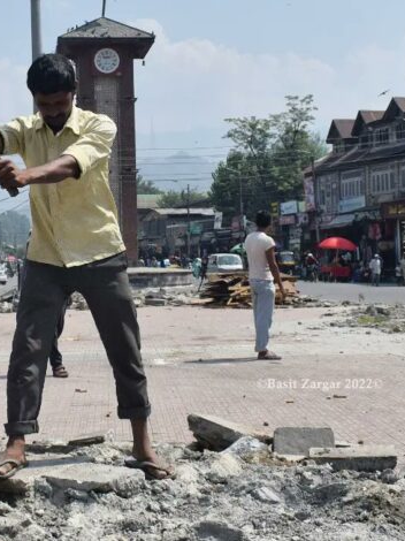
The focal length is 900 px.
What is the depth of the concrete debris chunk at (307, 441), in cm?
497.7
